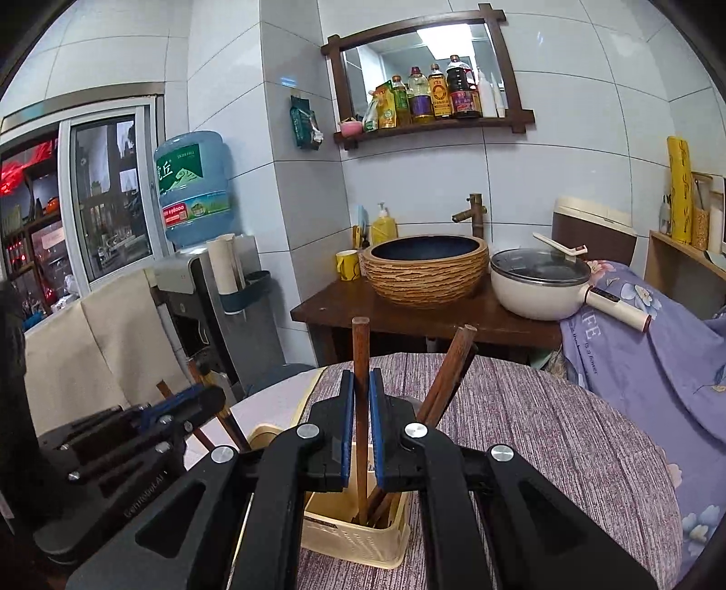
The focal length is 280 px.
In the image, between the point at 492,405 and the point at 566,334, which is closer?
the point at 492,405

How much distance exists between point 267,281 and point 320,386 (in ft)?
1.68

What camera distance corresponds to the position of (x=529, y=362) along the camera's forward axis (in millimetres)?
622

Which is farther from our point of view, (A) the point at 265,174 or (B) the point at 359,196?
(B) the point at 359,196

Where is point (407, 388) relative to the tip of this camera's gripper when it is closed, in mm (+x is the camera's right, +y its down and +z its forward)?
(77, 108, 341)

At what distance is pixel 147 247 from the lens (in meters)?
0.87

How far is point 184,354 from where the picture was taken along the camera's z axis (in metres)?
0.99

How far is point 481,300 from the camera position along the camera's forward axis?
0.75 m

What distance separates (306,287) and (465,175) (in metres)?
0.71

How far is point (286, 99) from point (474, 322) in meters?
0.94

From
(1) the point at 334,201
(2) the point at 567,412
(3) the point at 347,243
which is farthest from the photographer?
(3) the point at 347,243

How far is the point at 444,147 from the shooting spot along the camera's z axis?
0.88m

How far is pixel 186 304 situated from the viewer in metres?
0.80

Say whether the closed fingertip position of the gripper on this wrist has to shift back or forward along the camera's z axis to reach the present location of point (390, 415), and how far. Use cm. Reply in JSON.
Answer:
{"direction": "back", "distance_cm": 3.9}

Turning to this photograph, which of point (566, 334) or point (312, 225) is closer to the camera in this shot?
point (566, 334)

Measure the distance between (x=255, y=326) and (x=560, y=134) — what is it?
4.331 feet

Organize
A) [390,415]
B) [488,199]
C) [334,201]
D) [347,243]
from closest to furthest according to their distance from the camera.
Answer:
[390,415], [488,199], [334,201], [347,243]

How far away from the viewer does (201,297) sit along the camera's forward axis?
754mm

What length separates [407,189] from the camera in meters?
1.02

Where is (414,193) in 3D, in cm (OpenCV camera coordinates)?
(19.8, -43.6, 101.0)

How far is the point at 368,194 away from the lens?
3.586ft

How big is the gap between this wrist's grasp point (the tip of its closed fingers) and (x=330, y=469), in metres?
0.06

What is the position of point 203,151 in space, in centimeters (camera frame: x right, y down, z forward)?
(-51.3, -49.5, 68.7)

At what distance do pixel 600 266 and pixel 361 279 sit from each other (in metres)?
0.83

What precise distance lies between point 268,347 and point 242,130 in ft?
2.68

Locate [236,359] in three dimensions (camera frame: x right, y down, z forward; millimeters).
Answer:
(-441, 186, 893)

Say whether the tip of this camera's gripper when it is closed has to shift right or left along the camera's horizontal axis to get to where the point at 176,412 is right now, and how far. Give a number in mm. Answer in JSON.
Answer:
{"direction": "left", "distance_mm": 99}
